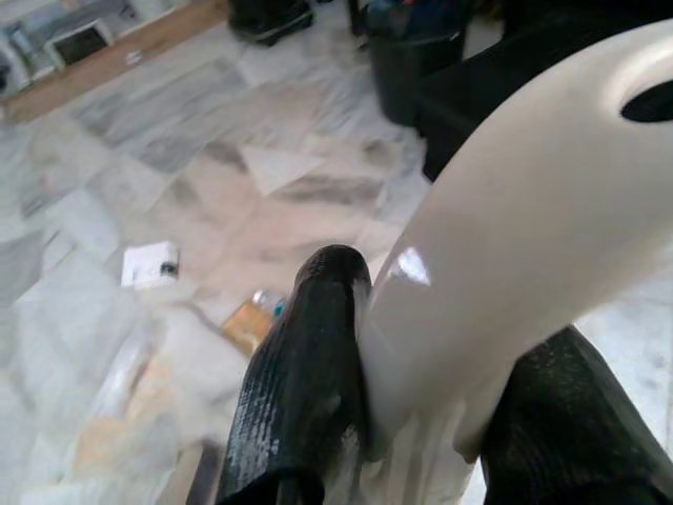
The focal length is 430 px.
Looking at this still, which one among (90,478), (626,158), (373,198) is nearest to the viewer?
(626,158)

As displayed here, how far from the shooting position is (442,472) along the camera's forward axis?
0.232 ft

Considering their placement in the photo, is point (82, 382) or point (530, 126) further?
point (82, 382)

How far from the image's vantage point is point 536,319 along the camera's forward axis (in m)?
0.082

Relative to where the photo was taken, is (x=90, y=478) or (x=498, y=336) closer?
(x=498, y=336)

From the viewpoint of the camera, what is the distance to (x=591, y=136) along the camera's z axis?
7.2 cm

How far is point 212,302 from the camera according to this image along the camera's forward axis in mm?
981

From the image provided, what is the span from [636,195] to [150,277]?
3.506ft

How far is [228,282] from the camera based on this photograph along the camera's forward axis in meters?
1.004

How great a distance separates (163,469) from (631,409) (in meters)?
0.906

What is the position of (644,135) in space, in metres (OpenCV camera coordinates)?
(0.050, -0.018, 0.069)

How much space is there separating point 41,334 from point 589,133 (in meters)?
1.226

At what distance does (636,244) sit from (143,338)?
1014 millimetres

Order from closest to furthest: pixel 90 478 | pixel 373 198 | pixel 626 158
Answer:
pixel 626 158 < pixel 90 478 < pixel 373 198

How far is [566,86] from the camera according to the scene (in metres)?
0.079

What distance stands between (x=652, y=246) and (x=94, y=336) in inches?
44.13

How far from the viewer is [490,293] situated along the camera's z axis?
8.2 centimetres

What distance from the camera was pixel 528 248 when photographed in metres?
0.078

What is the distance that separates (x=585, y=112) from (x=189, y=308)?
0.996 m

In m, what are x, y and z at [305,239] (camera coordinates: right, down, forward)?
(-0.075, -0.019, 1.037)

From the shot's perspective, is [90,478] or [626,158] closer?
[626,158]

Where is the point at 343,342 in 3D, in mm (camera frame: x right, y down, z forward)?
(1, 14, 64)

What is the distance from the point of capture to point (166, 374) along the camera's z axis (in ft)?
2.960
